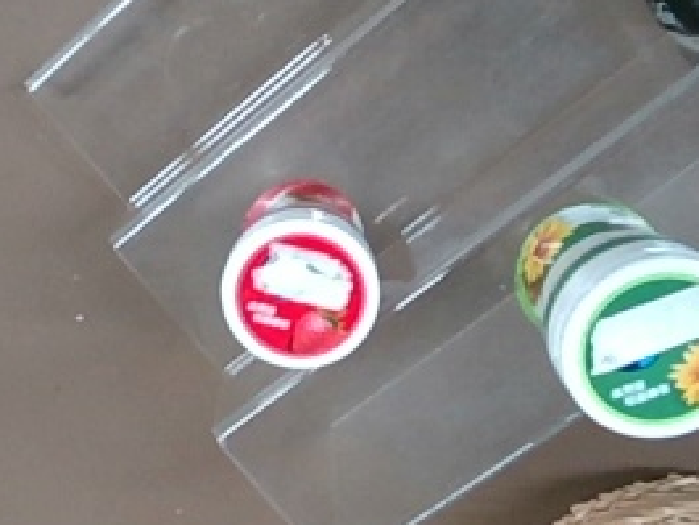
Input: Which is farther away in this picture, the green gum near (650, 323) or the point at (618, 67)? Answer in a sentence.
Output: I think the point at (618, 67).
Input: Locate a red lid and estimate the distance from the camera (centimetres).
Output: (296, 275), 35.1 centimeters
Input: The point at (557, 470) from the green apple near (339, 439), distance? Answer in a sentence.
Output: I'd need a view that shows the green apple, and this one doesn't.
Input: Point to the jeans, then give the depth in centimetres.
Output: I don't see the jeans anywhere in the frame.
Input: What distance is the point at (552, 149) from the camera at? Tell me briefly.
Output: Roughly 51.5 centimeters.
